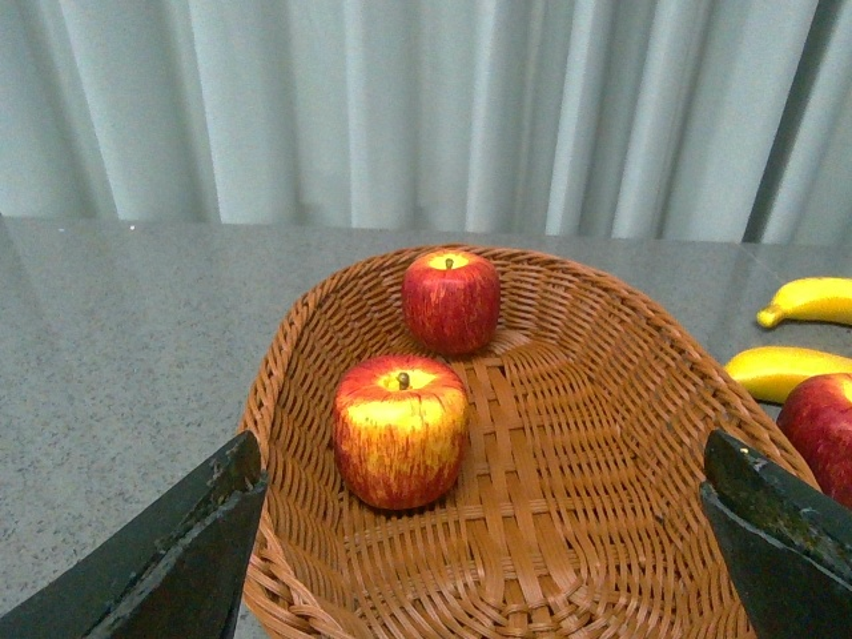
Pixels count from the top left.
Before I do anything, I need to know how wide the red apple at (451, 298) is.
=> 2.6 inches
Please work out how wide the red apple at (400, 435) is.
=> 2.4 inches
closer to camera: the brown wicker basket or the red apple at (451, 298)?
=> the brown wicker basket
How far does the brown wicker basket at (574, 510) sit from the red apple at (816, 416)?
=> 5.3 inches
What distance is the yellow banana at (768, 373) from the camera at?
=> 13.9 inches
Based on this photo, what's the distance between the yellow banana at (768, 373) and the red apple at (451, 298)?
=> 8.6 inches
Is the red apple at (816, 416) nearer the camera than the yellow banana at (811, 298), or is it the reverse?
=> the red apple
